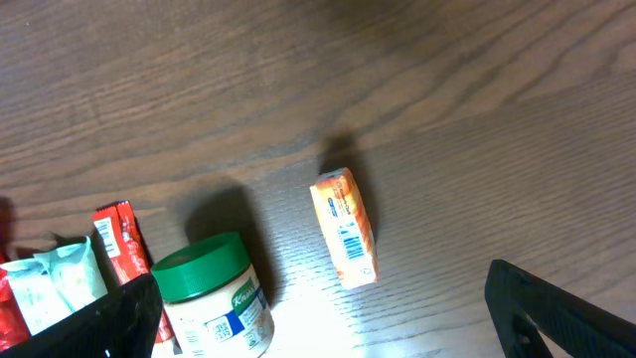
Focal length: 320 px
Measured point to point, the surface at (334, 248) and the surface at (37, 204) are 26.5 cm apart.
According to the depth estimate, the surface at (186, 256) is 22.6 cm from the camera.
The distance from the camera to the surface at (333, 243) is 21.1 cm.
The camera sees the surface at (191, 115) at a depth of 26.0 cm.
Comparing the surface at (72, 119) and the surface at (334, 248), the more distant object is the surface at (72, 119).
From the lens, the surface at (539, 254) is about 25.5 cm away.
